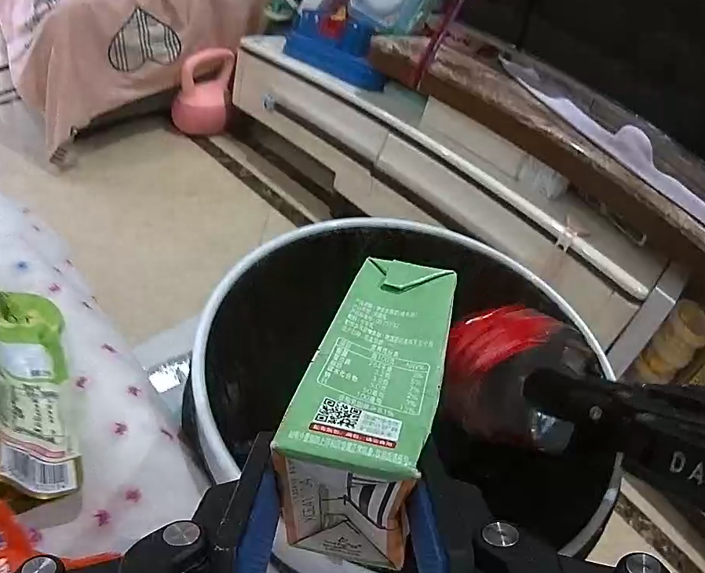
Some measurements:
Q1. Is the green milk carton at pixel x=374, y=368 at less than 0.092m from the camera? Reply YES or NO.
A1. NO

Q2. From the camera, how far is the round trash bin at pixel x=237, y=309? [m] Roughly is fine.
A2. Maybe 0.22m.

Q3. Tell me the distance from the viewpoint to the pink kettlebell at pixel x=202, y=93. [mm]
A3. Estimated at 1265mm.

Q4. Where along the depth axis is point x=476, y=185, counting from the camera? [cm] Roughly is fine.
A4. Somewhere near 84cm.

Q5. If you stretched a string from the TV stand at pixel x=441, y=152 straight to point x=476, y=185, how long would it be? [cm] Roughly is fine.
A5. Roughly 9cm.

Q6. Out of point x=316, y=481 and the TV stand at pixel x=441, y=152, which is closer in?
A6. It looks like point x=316, y=481 is nearer.

